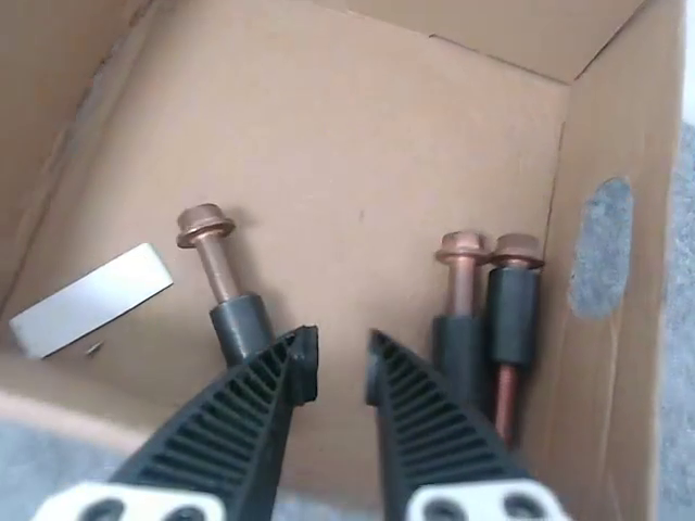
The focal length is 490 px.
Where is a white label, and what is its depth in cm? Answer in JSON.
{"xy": [92, 299], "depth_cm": 16.8}
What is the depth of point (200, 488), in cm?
7.6
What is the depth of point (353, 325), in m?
0.18
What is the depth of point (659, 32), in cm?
16.7
